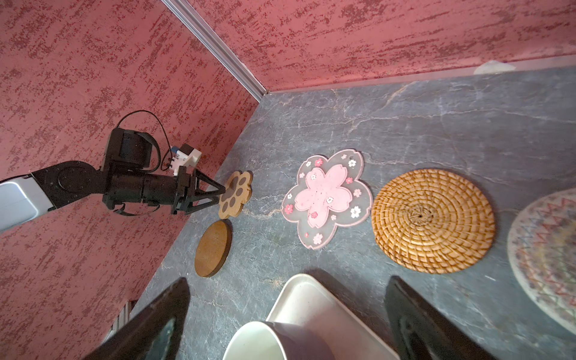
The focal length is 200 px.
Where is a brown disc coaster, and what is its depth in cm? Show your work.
Location: (433, 215)
Edge pixels: (428, 168), (438, 273)
Size in pixels = sqrt((438 - 428)^2 + (273 - 168)^2) = 105 px
Real size: about 10.4 cm
Depth = focal length * real size / size in pixels = 200 * 10.4 / 105 = 19.8 cm
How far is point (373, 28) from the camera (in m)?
0.306
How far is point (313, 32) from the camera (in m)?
0.374
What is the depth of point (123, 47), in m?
0.479
